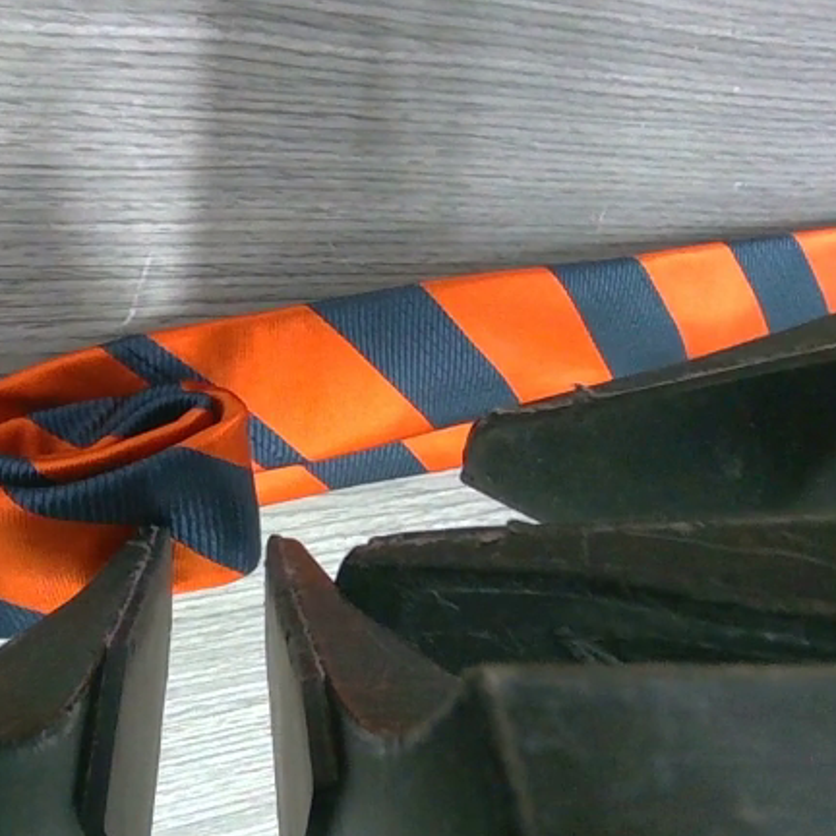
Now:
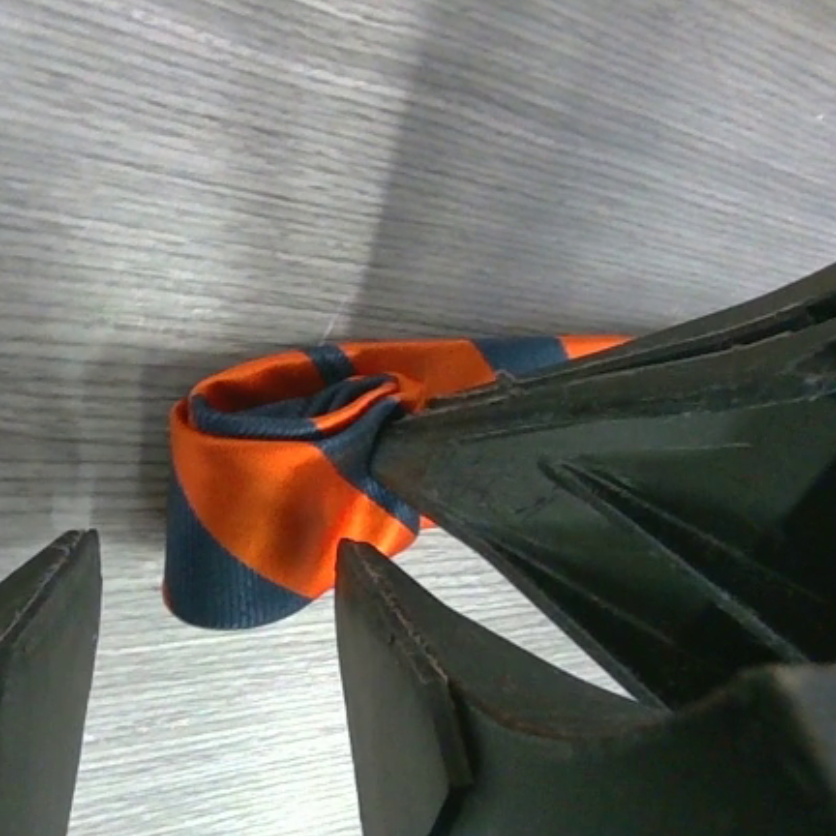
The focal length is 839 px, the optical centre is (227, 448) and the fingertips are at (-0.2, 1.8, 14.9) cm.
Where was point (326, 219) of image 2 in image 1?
[103, 181]
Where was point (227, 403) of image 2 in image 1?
[12, 412]
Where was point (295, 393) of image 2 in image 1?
[101, 392]
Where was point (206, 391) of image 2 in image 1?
out of view
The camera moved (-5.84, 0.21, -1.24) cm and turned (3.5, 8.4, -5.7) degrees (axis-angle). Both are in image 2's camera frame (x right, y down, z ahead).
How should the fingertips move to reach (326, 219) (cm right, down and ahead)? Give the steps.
Same point in image 1: (103, 181)
Lens distortion: small
Without the rotation = (103, 181) rotated by (-3.5, -8.4, 5.7) degrees = (3, 212)
Parallax in x = 3 - 326 = -323 px
Pixels from centre = 3 - 227 = -224 px
Depth = (focal length * move right - pixels from centre * move ahead) / parallax = (839 * (-5.84) - (-224) * (-1.24)) / (-323) = (-4899.76 - 277.76) / (-323) = -5177.52 / (-323) = 16.0 cm
Right of the camera = (x - centre x) * depth / focal length = (326 - 227) * 16.0 / 839 = 1.9 cm
Down from the camera = (y - centre y) * depth / focal length = (219 - 448) * 16.0 / 839 = -4.4 cm
From the fingertips = (right, down, depth) - fingertips = (1.9, -4.4, 16.0) - (-0.2, 1.8, 14.9) = (2.1, -6.2, 1.1) cm
Between the fingers? no
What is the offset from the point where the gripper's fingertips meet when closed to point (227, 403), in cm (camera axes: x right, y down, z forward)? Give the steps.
Same point in image 1: (12, 412)
Lens distortion: small
Without the rotation = (12, 412) rotated by (-3.5, -8.4, 5.7) degrees = (-122, 434)
Parallax in x = -122 - 227 = -349 px
Pixels from centre = -122 - 227 = -349 px
Depth = (focal length * move right - pixels from centre * move ahead) / parallax = (839 * (-5.84) - (-349) * (-1.24)) / (-349) = (-4899.76 - 432.76) / (-349) = -5332.52 / (-349) = 15.3 cm
Right of the camera = (x - centre x) * depth / focal length = (227 - 227) * 15.3 / 839 = 0.0 cm
Down from the camera = (y - centre y) * depth / focal length = (403 - 448) * 15.3 / 839 = -0.8 cm
From the fingertips = (right, down, depth) - fingertips = (0.0, -0.8, 15.3) - (-0.2, 1.8, 14.9) = (0.2, -2.6, 0.4) cm
Between the fingers? no
